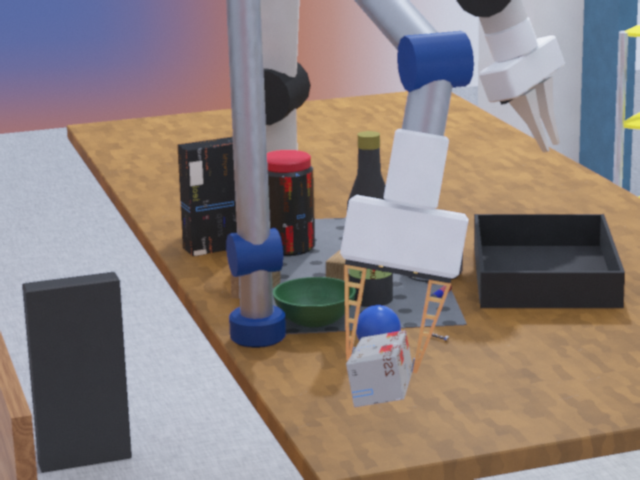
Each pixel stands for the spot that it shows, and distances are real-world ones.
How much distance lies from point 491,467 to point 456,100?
1571 millimetres

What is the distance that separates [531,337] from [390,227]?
1.770 feet

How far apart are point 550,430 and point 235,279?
564mm

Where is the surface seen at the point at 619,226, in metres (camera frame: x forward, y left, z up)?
(2.427, -0.456, 0.021)

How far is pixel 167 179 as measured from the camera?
271.7 centimetres

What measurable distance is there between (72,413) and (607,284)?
1.877 m

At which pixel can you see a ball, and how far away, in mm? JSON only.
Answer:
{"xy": [377, 322], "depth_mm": 1957}

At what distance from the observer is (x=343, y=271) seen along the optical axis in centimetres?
221.3

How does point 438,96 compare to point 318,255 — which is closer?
point 438,96

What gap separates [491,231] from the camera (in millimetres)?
2338

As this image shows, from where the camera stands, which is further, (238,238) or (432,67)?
(238,238)

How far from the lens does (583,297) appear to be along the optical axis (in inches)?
82.82

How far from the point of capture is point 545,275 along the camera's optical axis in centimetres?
209.7

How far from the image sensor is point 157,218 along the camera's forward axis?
2.515 m

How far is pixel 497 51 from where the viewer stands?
2386 millimetres

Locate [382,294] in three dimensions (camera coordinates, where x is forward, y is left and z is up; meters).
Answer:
(2.125, -0.083, -0.073)

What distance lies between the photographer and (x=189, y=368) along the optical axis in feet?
13.981

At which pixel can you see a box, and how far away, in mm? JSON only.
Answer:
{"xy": [380, 369], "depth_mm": 1464}

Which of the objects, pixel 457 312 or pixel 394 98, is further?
pixel 394 98
